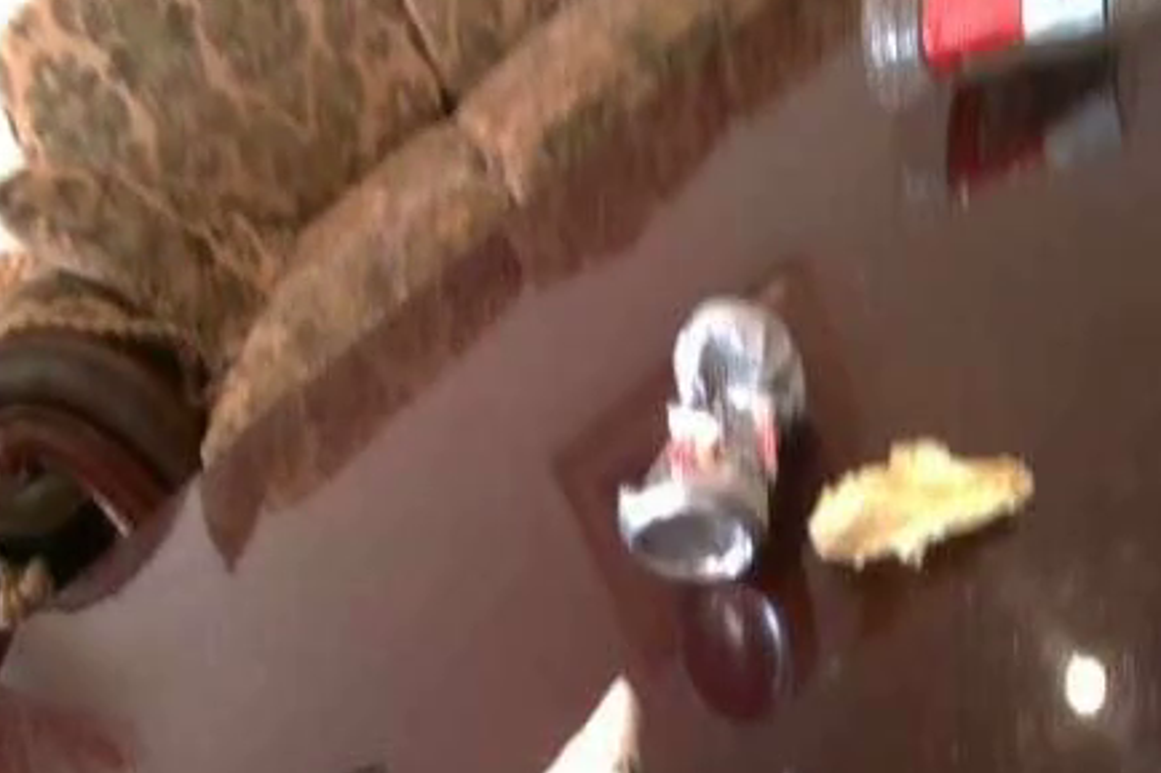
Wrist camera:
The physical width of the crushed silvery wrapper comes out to 46 millimeters.
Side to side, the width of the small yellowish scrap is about 38 millimeters.
